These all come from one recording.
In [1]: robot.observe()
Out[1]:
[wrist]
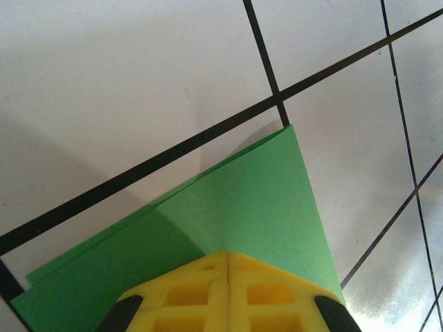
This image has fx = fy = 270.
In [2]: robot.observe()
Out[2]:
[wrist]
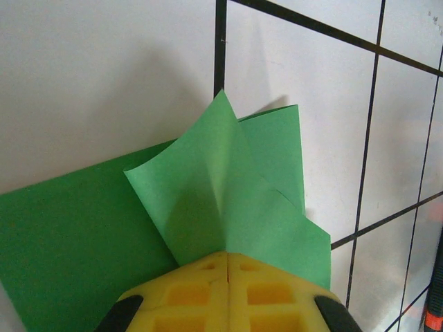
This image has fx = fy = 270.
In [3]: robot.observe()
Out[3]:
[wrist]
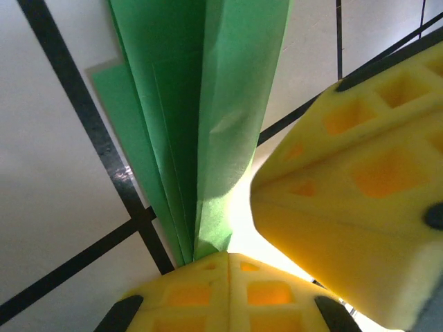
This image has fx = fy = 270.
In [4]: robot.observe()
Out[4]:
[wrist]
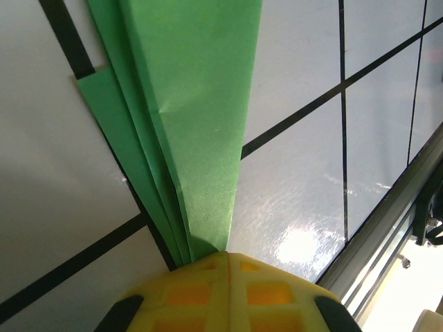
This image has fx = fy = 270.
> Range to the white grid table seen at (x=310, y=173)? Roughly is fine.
About 12 cm.
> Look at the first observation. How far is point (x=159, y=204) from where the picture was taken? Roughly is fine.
About 8 cm.
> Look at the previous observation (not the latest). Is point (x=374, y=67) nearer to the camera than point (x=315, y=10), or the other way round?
Point (x=374, y=67), by the look of it.
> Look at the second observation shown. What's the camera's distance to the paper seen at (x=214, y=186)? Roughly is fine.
Looks like 8 cm.
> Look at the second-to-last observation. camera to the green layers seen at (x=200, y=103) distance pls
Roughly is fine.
It's about 6 cm away.
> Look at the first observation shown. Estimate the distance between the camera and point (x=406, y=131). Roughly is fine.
17 cm, roughly.
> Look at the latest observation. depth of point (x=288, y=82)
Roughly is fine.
10 cm, roughly.
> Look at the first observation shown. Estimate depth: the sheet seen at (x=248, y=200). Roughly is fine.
Maybe 10 cm.
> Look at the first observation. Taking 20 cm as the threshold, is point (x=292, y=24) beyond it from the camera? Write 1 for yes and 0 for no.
0
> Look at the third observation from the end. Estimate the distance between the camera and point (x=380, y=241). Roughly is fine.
18 cm, roughly.
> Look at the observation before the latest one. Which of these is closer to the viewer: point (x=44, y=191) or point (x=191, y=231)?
Point (x=44, y=191), I think.
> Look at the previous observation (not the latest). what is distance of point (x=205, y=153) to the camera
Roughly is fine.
Its depth is about 7 cm.
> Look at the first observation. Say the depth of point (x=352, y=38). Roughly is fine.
Approximately 13 cm.
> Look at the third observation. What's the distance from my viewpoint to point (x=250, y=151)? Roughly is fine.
It's about 8 cm away.
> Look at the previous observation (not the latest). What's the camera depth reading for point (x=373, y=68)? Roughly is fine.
The depth is 7 cm.
